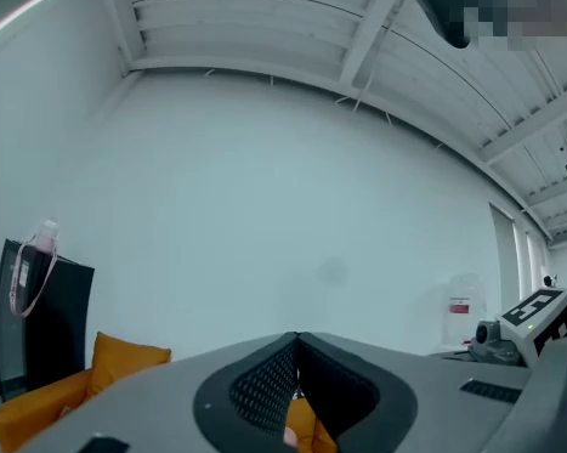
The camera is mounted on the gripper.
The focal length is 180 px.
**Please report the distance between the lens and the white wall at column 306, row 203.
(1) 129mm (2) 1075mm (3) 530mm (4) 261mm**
2

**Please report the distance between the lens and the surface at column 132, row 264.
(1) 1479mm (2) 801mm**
2

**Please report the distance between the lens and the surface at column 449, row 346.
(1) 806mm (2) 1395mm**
1

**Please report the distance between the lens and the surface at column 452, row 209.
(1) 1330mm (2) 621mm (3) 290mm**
1

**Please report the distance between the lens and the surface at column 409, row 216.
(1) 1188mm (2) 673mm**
1

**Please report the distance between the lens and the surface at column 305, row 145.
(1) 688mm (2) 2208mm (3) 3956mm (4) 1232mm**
4

